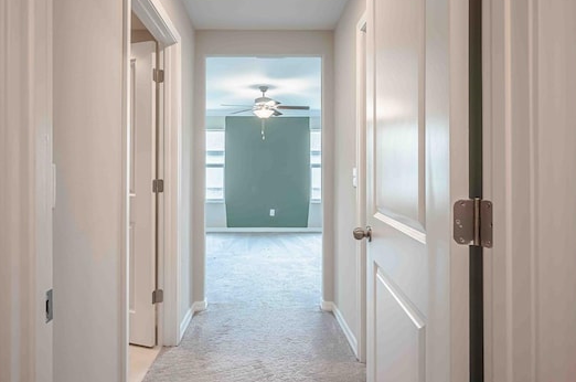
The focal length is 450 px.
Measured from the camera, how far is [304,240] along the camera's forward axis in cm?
802

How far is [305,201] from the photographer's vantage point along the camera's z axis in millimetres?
9160

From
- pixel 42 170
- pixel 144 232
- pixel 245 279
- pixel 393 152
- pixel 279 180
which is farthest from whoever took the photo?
pixel 279 180

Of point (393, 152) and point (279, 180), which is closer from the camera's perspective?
point (393, 152)

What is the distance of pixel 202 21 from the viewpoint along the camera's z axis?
3.52m

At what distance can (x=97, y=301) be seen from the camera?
1.55 meters

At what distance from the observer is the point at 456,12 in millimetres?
884

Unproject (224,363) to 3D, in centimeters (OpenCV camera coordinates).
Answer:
(-38, 102, 268)

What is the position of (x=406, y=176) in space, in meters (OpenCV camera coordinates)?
(0.30, -0.04, 1.18)

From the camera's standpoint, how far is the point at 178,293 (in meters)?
3.03

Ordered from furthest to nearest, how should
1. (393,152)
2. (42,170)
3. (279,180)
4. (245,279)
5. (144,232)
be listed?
1. (279,180)
2. (245,279)
3. (144,232)
4. (393,152)
5. (42,170)

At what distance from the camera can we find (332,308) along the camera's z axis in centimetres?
373

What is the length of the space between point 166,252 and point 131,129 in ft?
2.73

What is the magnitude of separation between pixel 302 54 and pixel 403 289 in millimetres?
2897

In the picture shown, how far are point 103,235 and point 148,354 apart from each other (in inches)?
58.9

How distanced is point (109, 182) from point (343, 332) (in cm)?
213

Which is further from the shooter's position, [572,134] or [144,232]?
[144,232]

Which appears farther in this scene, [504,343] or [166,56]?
[166,56]

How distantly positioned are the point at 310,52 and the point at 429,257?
3.04 m

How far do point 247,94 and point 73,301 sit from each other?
6.21m

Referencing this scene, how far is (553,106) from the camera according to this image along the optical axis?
79 centimetres

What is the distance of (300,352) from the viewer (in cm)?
287

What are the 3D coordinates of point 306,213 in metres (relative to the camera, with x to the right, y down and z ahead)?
(0.36, 0.45, 9.18)
